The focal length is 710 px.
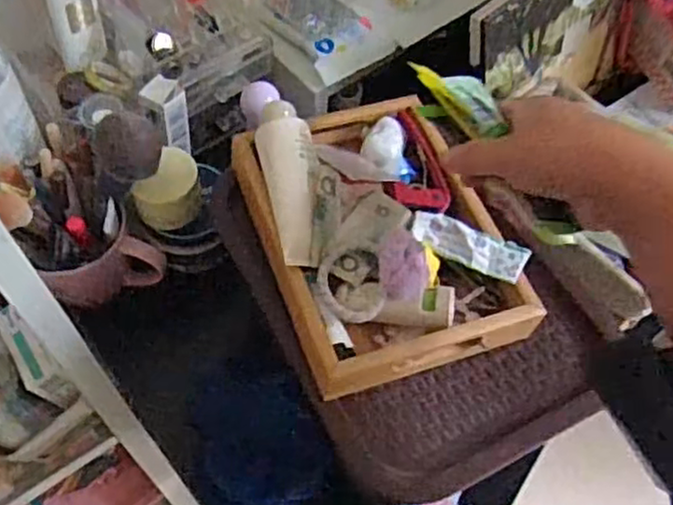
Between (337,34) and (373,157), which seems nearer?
(373,157)

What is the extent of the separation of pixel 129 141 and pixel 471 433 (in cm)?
32.1

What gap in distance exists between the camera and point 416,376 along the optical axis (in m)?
0.49

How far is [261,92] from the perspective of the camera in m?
0.68

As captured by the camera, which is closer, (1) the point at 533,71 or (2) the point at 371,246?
(2) the point at 371,246

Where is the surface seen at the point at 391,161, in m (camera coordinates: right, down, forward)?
(0.040, -0.067, 0.535)

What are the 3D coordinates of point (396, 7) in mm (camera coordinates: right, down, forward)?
(62, -257, 750)

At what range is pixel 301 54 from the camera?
2.333 ft

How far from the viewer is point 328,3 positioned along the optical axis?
2.377 feet

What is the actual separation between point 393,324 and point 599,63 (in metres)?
0.47

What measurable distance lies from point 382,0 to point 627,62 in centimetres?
28.9

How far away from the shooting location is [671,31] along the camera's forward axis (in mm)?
778

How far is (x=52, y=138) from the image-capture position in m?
0.55

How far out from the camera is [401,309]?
1.500ft

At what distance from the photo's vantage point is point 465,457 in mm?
463

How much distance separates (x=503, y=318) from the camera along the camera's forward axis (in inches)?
18.54

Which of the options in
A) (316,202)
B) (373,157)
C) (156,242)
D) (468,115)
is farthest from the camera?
(156,242)

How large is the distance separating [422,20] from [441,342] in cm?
41.6

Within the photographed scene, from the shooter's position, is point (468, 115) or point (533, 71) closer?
point (468, 115)

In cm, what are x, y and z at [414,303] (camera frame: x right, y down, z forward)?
(4.9, 3.2, 45.8)

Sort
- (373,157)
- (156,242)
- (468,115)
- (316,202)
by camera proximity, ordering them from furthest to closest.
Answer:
1. (156,242)
2. (373,157)
3. (316,202)
4. (468,115)

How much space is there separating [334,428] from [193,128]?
0.39 meters

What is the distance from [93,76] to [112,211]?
0.14 meters
